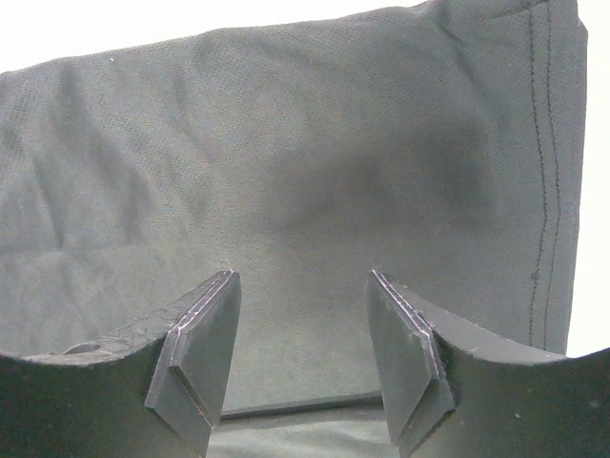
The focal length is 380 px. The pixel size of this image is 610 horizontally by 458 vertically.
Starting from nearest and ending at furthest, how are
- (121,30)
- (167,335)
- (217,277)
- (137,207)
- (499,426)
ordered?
1. (499,426)
2. (167,335)
3. (217,277)
4. (121,30)
5. (137,207)

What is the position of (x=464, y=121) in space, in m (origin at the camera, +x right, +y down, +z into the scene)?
(0.073, -0.048, 0.169)

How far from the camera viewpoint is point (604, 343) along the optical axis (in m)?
0.200

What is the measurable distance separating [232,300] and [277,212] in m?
0.066

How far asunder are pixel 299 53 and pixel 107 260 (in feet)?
0.486

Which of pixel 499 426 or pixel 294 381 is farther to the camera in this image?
pixel 294 381

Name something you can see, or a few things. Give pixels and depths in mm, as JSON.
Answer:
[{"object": "flat black cloth", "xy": [285, 143], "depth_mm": 178}]

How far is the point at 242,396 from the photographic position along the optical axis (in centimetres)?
23.0

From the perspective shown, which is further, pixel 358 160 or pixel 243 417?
pixel 243 417

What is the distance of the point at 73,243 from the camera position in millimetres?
204

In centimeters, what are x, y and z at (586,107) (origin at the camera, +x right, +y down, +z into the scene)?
(12.5, -5.3, 16.3)

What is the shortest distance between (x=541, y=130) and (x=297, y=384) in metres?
0.185

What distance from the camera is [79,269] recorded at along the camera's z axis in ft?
0.685

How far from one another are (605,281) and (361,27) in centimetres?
17.4

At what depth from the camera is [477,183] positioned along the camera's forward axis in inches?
7.00

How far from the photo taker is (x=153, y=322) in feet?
0.291

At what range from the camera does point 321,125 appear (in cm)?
17.4

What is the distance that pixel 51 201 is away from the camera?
197 millimetres
